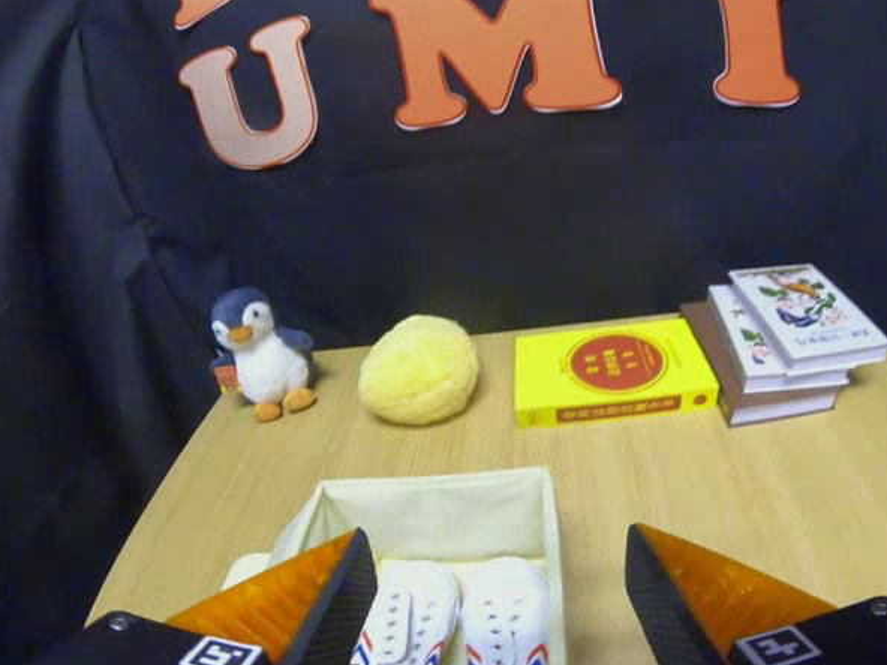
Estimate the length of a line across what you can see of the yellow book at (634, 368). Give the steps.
True size ~ 27.2 cm
Edge pixels: (516, 382), (707, 361)
Size in the image = sqrt((707 - 516)**2 + (382 - 361)**2) = 192 px
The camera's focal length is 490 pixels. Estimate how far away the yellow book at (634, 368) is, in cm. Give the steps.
Depth = focal length * true size / size in the image = 490 * 27.2 / 192 = 69.4 cm
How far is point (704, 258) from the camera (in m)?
0.83
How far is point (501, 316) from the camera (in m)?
0.96
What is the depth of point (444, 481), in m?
0.37
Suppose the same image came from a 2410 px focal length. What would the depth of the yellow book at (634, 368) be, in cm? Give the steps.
Depth = focal length * true size / size in the image = 2410 * 27.2 / 192 = 341.4 cm
